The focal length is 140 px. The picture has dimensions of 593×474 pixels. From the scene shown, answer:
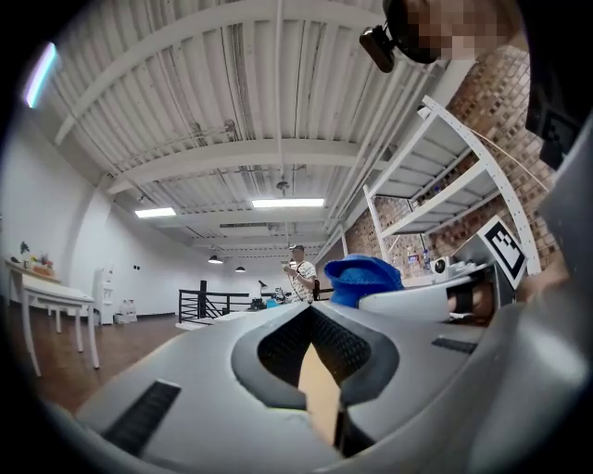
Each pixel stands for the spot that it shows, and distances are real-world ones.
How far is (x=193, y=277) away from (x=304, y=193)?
490.7cm

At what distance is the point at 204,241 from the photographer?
435.2 centimetres

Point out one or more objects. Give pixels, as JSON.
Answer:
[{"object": "cloth", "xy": [363, 277]}]

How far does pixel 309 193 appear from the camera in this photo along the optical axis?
2901 mm

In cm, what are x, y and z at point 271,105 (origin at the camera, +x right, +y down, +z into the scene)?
(-37.9, -151.3, 127.1)

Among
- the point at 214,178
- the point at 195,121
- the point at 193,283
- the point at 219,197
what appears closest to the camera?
the point at 195,121

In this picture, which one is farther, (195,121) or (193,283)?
(193,283)

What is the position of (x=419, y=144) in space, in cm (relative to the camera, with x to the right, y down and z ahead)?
(77.9, -60.7, 69.1)

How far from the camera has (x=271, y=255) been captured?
5.036 metres

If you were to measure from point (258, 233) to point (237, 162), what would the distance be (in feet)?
8.212

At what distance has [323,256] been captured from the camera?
5.136 m

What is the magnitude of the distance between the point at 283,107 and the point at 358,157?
3.760ft

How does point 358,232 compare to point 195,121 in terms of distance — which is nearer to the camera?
point 195,121

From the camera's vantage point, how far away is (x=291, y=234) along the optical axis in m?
4.645

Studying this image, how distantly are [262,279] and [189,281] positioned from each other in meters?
2.687

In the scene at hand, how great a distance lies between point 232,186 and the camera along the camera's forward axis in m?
2.502

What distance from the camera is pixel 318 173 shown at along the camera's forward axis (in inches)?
93.94

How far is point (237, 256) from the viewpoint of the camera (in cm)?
495.3
